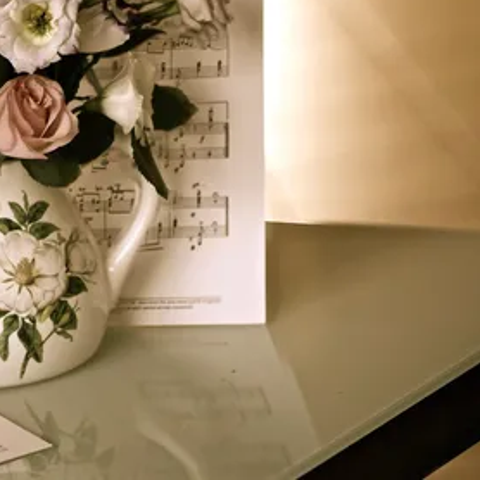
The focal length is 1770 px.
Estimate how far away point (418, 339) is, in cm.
117.5
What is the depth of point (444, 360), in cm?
113.5
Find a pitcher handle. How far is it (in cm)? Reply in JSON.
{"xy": [132, 237], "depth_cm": 117.0}
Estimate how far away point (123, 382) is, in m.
1.149
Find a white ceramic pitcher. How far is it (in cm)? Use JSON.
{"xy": [9, 275], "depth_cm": 109.2}
